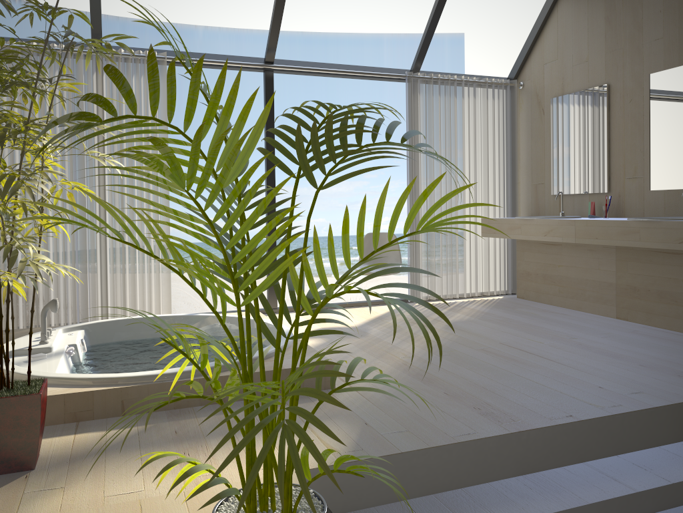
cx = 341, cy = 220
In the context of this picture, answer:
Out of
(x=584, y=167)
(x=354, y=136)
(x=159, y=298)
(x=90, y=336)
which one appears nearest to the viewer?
(x=90, y=336)

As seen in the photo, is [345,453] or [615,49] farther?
[615,49]

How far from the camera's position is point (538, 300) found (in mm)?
5388

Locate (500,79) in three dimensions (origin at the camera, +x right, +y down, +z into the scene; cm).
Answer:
(157, -140, 582)

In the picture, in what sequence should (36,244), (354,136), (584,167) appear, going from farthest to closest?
(354,136), (584,167), (36,244)

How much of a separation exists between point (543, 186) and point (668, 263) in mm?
1559

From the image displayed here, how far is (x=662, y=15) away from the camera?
4.27 meters

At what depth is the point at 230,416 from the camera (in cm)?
95

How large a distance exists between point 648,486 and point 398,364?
140 cm

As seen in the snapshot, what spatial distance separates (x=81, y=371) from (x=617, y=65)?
14.4 ft

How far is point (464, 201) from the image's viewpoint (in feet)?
18.1

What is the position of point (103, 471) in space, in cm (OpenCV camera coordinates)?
(-81, 84, 200)

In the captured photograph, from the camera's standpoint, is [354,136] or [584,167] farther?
[354,136]

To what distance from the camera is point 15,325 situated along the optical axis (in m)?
4.24

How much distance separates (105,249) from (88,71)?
1322mm

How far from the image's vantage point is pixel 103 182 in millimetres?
4411

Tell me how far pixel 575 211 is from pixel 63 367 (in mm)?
4123

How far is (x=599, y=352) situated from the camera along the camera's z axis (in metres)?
3.52

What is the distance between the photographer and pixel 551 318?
15.1 feet

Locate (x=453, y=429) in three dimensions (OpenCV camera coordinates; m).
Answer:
(0.44, 0.82, 2.32)

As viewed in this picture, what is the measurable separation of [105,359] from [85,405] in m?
1.00

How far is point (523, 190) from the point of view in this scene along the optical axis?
18.9 feet

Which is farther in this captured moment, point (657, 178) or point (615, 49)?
point (615, 49)
